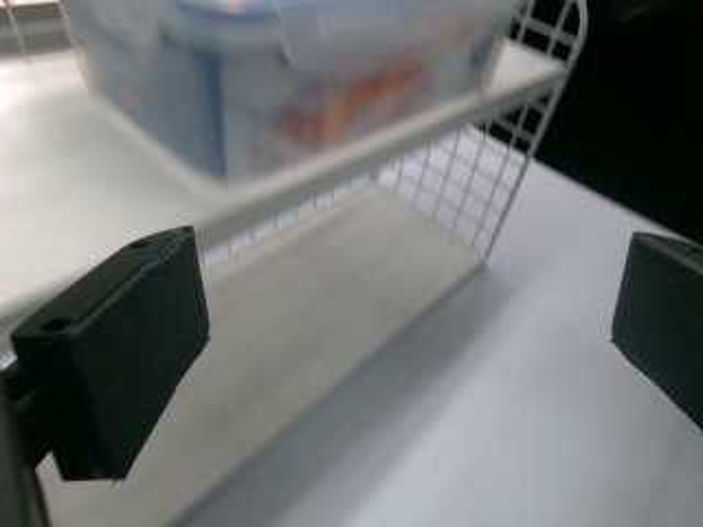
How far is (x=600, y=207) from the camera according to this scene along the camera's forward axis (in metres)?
0.562

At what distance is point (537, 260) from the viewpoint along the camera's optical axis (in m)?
0.480

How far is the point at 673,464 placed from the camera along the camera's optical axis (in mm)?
334

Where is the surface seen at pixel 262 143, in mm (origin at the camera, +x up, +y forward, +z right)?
(43, 170, -31)

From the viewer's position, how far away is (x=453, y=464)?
0.318 meters

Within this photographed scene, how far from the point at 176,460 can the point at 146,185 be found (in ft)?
0.612

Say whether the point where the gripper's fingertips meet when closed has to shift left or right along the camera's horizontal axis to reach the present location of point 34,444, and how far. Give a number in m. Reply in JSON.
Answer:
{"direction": "left", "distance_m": 0.058}

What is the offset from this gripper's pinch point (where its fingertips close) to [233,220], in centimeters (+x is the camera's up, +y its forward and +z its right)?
(2.2, 6.3, -5.9)

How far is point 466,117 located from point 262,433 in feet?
0.750

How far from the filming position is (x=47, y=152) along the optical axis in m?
0.182

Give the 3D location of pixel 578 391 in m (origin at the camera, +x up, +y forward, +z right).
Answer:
(-0.103, 0.371, 0.182)

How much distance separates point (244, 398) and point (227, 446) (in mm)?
34

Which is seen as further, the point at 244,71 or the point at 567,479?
the point at 567,479

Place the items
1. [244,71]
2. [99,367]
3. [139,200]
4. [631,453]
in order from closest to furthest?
[99,367] < [244,71] < [139,200] < [631,453]

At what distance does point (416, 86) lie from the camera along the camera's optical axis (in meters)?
0.212

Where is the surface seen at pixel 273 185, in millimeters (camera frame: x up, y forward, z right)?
(29, 181, -29)

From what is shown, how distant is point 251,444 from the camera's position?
300 mm

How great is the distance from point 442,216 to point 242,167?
1.153ft

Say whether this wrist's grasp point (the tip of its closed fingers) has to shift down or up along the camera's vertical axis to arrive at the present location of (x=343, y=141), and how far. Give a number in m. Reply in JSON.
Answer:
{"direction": "up", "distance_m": 0.057}

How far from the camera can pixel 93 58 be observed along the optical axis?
196 millimetres

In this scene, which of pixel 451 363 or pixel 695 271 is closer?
pixel 695 271

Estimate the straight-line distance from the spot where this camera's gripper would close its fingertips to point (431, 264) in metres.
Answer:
0.329

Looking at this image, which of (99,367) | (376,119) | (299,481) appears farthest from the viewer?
(299,481)

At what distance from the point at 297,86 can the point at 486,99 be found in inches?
5.65

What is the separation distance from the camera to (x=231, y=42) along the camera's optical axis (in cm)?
13.7

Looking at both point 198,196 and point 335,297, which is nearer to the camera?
point 198,196
